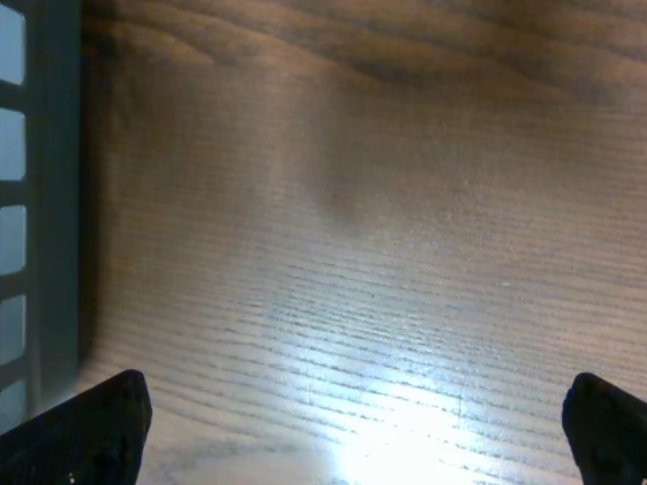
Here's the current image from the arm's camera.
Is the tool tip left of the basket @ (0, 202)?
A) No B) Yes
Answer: A
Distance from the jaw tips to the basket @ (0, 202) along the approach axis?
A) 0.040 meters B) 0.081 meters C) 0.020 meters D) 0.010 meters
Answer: B
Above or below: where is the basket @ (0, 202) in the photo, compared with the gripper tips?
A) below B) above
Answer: B
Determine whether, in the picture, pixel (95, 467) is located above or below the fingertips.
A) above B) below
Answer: B
